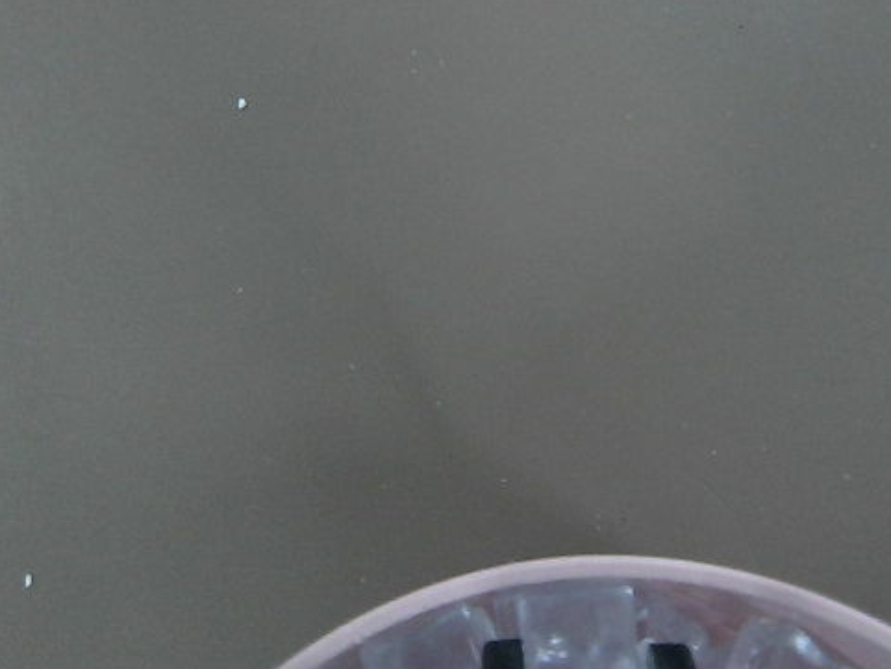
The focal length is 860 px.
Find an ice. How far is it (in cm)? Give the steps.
Position in the image: (445, 643)
Edges: (375, 638), (493, 638)
Apparent size = 493 - 375 = 118 px
Real size: about 2.2 cm
Distance from the camera = focal length * real size / apparent size = 860 * 2.2 / 118 = 16.0 cm
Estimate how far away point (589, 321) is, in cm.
25.1
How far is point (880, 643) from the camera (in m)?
0.162
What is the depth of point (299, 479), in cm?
24.8
